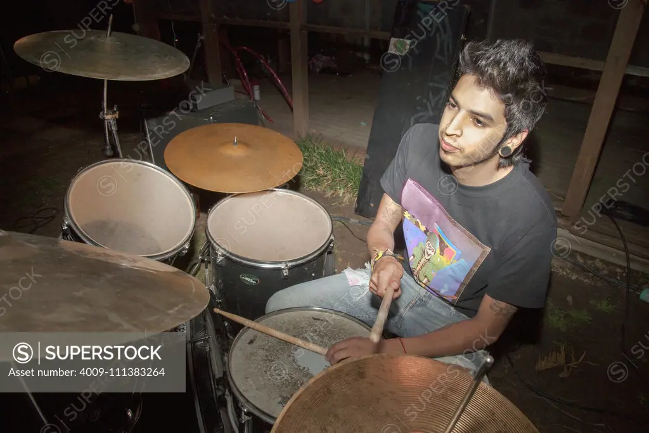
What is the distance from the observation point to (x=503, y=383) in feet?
8.29

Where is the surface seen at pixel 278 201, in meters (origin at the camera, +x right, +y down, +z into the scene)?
(-0.31, -0.10, 2.71)

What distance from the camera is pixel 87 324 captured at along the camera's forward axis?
105cm

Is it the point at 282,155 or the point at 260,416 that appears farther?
the point at 282,155

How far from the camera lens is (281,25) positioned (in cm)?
431

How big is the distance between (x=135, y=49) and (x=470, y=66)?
233 centimetres

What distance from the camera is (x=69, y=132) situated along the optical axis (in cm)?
563

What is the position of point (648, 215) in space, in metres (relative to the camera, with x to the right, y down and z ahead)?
(3.09, -0.01, 3.79)

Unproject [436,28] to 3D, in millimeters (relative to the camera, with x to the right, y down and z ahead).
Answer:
(899, -1507, 3193)

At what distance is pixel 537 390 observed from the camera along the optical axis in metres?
2.49

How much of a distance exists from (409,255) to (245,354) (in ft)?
3.10

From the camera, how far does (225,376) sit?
1.86m

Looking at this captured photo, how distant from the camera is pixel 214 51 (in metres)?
5.07

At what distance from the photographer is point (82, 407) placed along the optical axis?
1431mm

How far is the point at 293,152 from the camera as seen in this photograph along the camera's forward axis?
2.82 m

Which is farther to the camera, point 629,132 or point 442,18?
point 629,132

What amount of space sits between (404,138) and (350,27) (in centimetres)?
246

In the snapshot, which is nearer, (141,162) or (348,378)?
(348,378)

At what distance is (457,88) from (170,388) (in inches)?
67.9

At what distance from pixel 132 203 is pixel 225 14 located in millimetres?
3171

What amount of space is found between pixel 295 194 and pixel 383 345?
135 centimetres

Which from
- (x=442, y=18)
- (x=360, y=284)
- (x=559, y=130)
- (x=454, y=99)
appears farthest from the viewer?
(x=559, y=130)

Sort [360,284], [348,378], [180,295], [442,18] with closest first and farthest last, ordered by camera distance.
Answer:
[348,378], [180,295], [360,284], [442,18]
